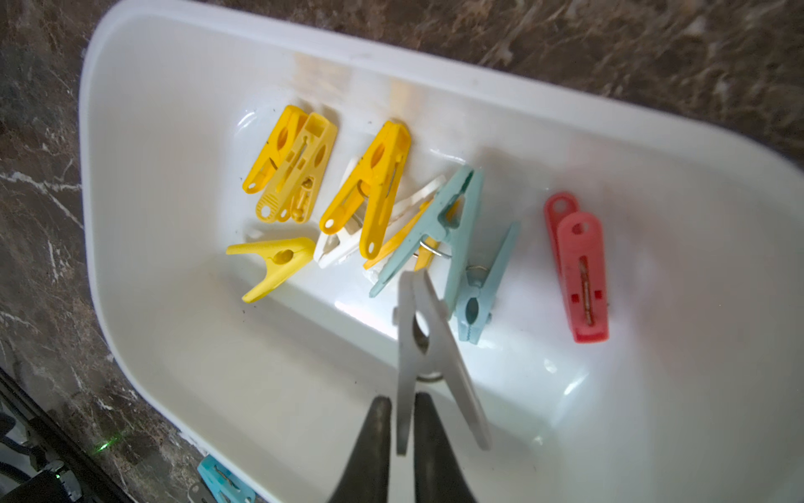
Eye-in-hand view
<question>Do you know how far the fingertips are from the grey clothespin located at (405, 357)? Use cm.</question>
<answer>It's 2.2 cm.</answer>
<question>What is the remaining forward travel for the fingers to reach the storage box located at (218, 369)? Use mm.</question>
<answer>50 mm or so.</answer>
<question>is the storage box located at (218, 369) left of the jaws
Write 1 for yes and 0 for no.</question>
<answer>1</answer>
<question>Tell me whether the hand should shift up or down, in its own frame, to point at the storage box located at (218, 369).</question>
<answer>It's down in the gripper's frame.</answer>
